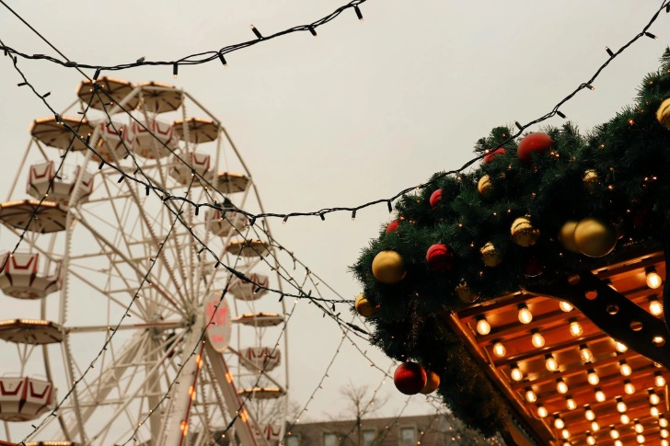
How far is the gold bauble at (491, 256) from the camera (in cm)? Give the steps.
Endpoints: (483, 245), (496, 266)
Real span: about 11.6 cm
Apparent span = sqrt((496 - 483)^2 + (266 - 245)^2) = 25 px
Focal length: about 790 px
Distance from the camera = focal length * real span / apparent span = 790 * 11.6 / 25 = 366.6 cm
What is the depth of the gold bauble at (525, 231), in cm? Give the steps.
Endpoints: (524, 216), (524, 247)
Real span: about 14.1 cm
Apparent span = 247 - 216 = 31 px
Distance from the camera = focal length * real span / apparent span = 790 * 14.1 / 31 = 359.3 cm
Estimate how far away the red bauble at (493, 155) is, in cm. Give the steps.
Endpoints: (483, 160), (505, 149)
Real span: about 12.8 cm
Apparent span = sqrt((505 - 483)^2 + (160 - 149)^2) = 25 px
Distance from the camera = focal length * real span / apparent span = 790 * 12.8 / 25 = 404.5 cm
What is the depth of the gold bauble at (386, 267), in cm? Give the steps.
Endpoints: (371, 268), (404, 268)
Real span: about 17.4 cm
Apparent span = 404 - 371 = 33 px
Distance from the camera = focal length * real span / apparent span = 790 * 17.4 / 33 = 416.5 cm
